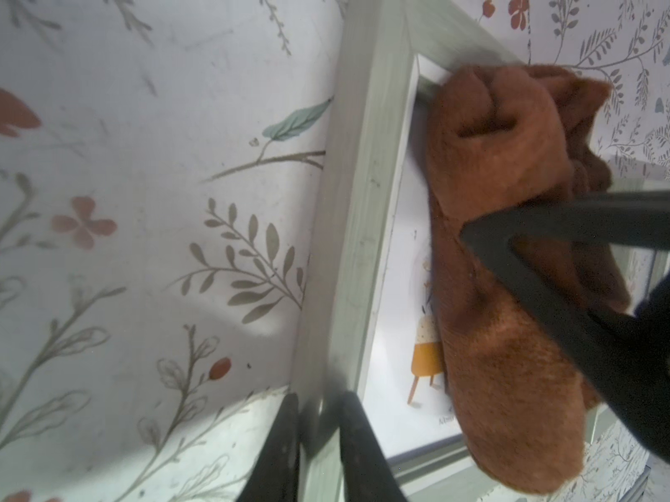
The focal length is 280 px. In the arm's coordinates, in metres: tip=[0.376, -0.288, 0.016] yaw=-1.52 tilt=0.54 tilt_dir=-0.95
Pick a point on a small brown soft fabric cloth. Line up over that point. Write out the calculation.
Small brown soft fabric cloth: at (512, 117)
Going straight down, the gripper lands at: (313, 386)
Offset right in the image ≈ 0.057 m
Offset up in the image ≈ 0.088 m
Image right, in the arm's axes = (cos(yaw), sin(yaw)) = (cos(-1.52), sin(-1.52)) = (0.051, -0.999)
Image up, in the arm's axes = (-sin(yaw), cos(yaw)) = (0.999, 0.051)
Move = offset right × image right + offset up × image up = 0.057 × (0.051, -0.999) + 0.088 × (0.999, 0.051) = (0.091, -0.052) m
Target = tip + move = (0.376, -0.288) + (0.091, -0.052) = (0.467, -0.340) m
Length of the move = √(0.091² + (-0.052)²) = 0.105 m
Already lined up (within 0.02 m)? 0.105 ≥ 0.02, so no
